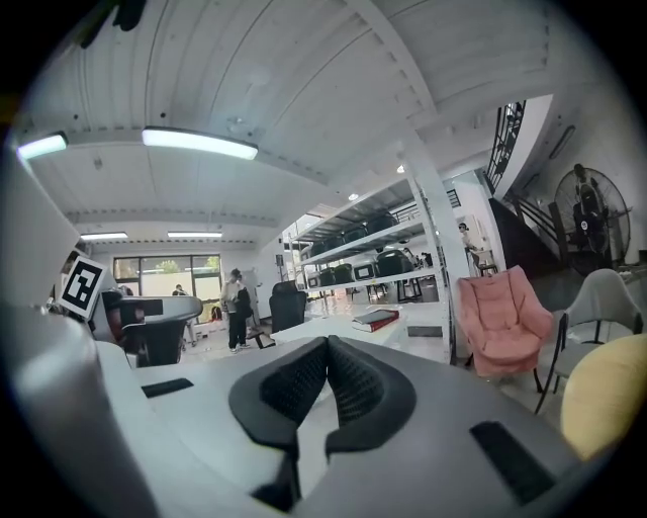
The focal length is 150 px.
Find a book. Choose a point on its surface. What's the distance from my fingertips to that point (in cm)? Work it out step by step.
Where the fingertips would meet: pixel (317, 334), depth ≈ 10.7 cm
Book: pixel (369, 323), depth ≈ 85.3 cm
Forward = object depth − fingertip depth = 85.3 − 10.7 = 74.6 cm
Right of the fingertips ≈ 25.7 cm
Down from the fingertips ≈ 30.8 cm
Total distance = √(forward² + right² + down²) = √(74.6² + 25.7² + 30.8²) = 84.7 cm
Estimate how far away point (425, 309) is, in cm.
147.9
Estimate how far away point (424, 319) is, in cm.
119.2
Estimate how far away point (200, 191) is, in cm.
219.2
